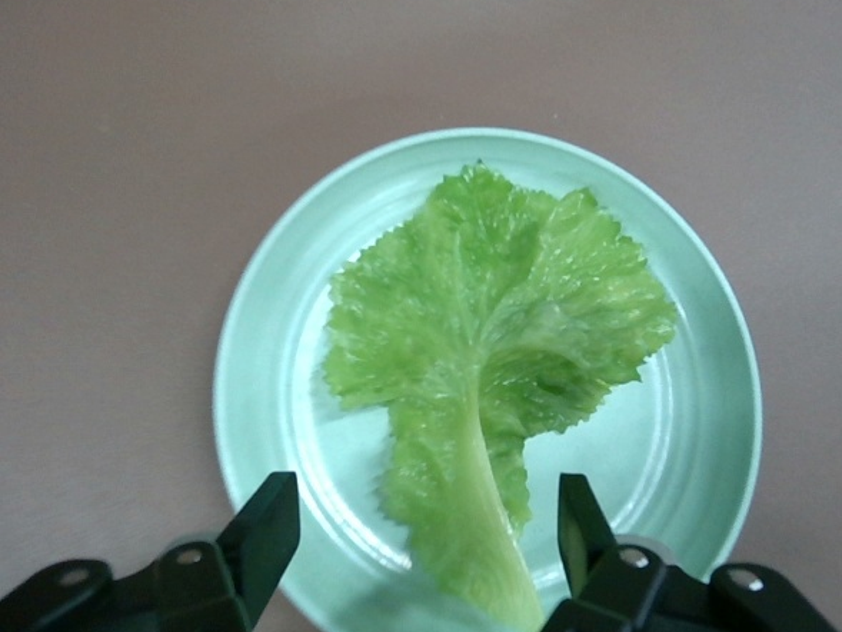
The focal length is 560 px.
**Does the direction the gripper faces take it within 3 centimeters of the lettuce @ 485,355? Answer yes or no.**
no

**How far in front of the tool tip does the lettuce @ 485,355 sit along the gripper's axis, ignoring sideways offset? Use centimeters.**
4.1 centimeters

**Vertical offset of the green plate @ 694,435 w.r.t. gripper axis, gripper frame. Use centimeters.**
0.5 centimeters up

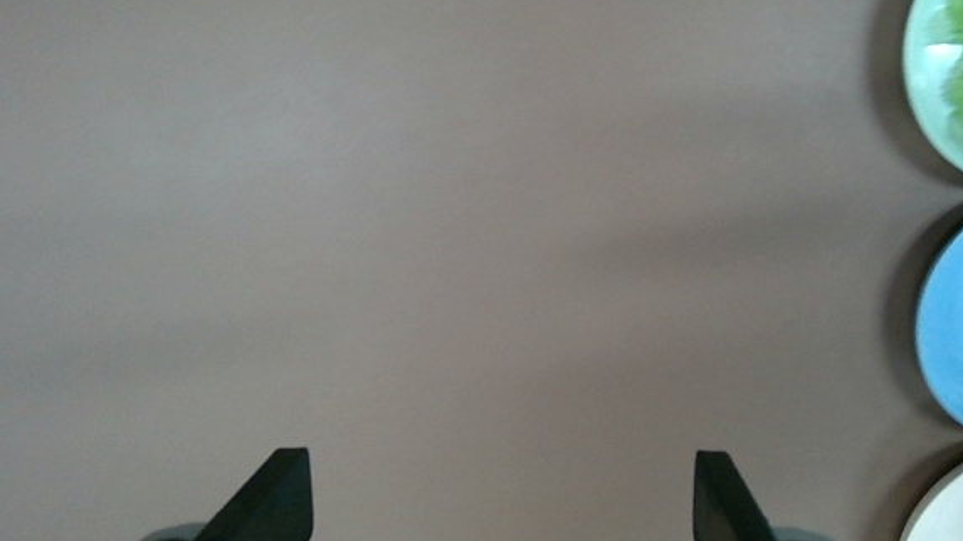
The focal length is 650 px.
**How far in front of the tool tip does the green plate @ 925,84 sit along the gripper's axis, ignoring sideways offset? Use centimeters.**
31.4 centimeters

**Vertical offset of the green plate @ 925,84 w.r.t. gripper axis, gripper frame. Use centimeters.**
14.7 centimeters up

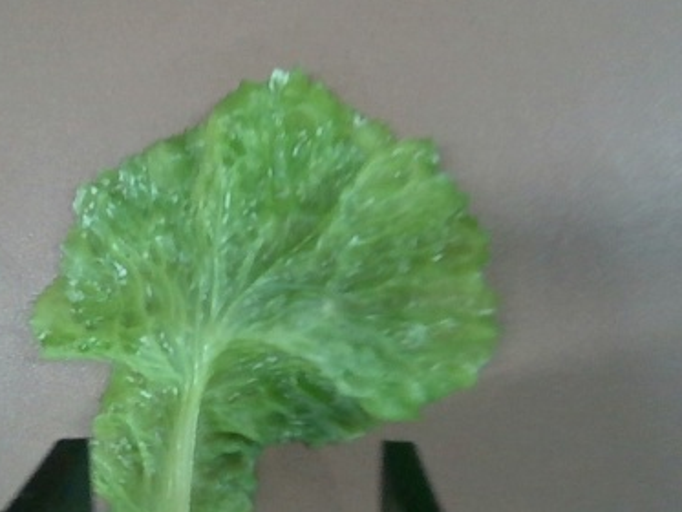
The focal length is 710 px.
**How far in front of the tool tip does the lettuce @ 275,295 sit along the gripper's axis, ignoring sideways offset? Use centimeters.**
4.2 centimeters

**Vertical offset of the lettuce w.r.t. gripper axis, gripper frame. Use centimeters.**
4.0 centimeters up

